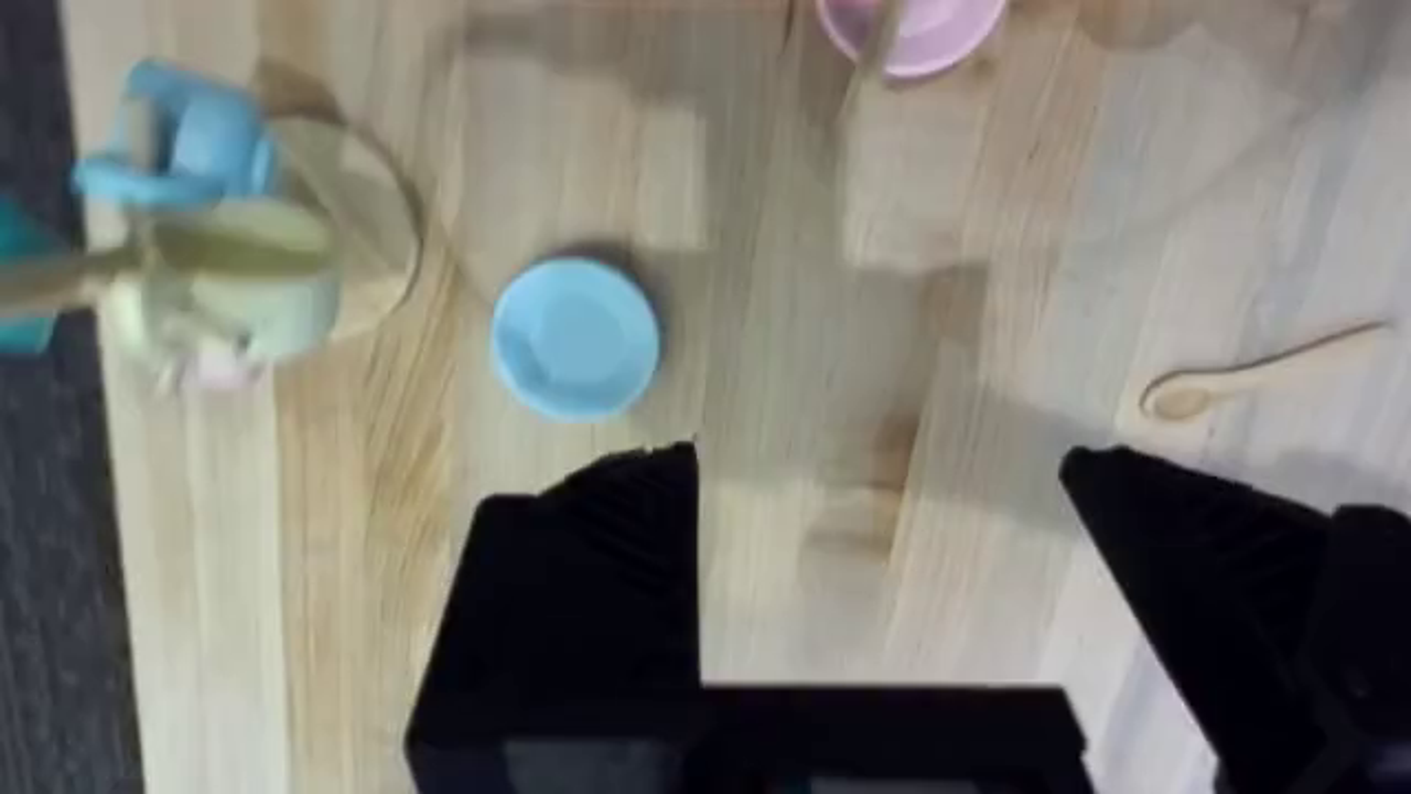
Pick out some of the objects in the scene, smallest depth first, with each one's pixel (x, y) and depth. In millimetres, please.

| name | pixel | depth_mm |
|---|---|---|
| light blue cup | [214, 144] | 261 |
| wooden spoon | [1178, 395] | 383 |
| light blue saucer | [574, 338] | 384 |

